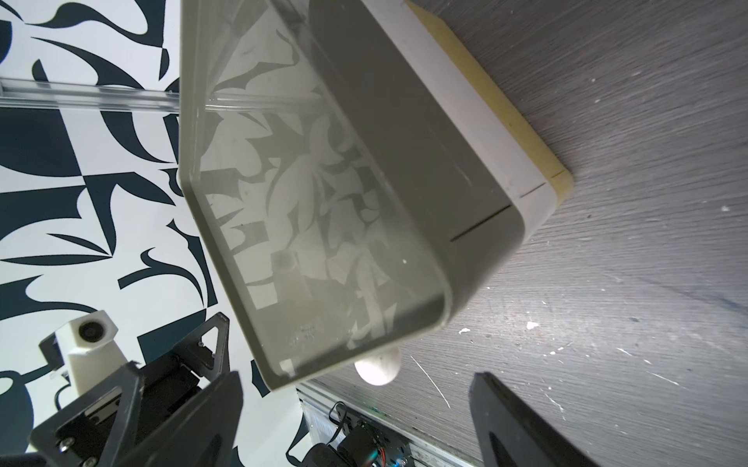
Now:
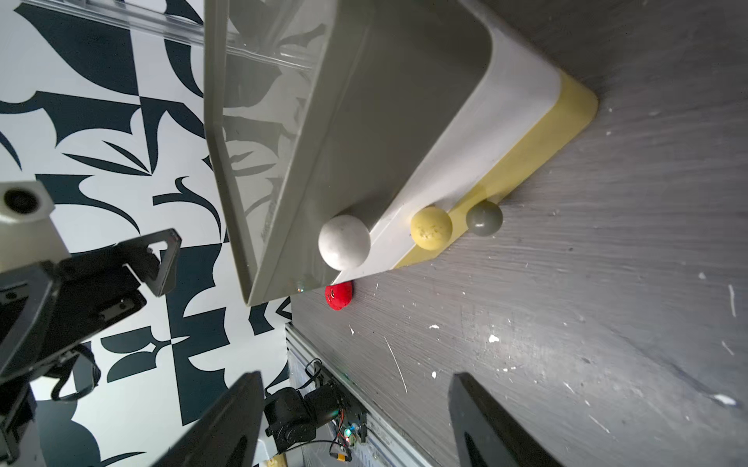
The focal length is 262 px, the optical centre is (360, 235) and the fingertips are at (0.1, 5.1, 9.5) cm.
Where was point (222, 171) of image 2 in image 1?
[207, 227]
